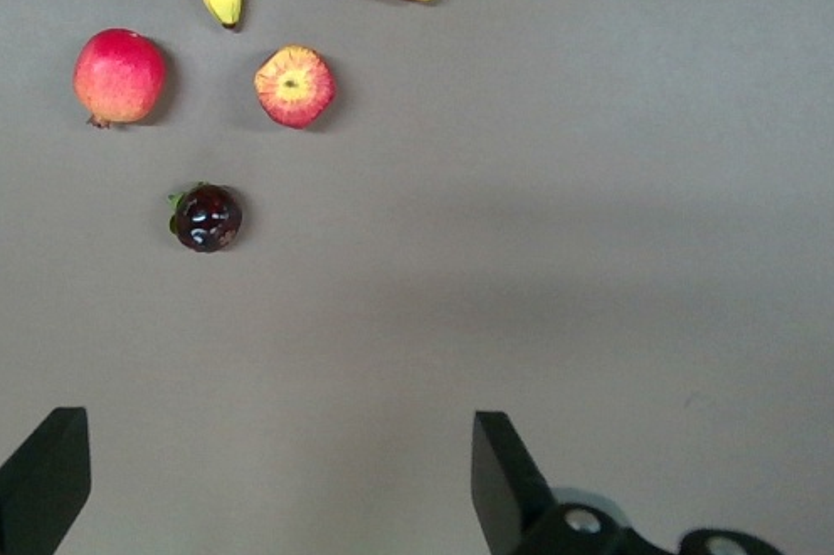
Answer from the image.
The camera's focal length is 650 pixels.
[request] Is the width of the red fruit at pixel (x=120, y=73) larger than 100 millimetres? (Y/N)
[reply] N
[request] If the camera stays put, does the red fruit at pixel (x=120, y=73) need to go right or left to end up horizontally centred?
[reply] right
